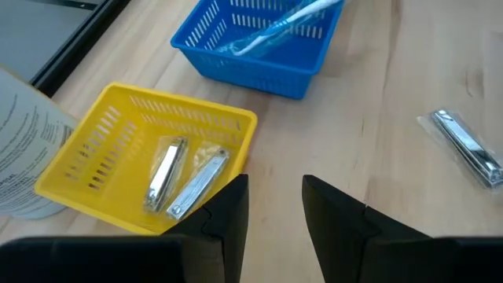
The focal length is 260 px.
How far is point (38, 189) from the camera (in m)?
0.196
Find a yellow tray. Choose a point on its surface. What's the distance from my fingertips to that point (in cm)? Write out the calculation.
Where the fingertips would meet: at (277, 188), depth ≈ 11.0 cm
Yellow tray: at (95, 178), depth ≈ 24.0 cm
Ahead = object depth - fingertip depth = 24.0 - 11.0 = 13.0 cm
Right of the fingertips ≈ -16.1 cm
Down from the fingertips ≈ 1.4 cm
Distance = √(ahead² + right² + down²) = √(13.0² + (-16.1)² + 1.4²) = 20.7 cm
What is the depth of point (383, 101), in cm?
26.3
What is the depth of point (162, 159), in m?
0.252
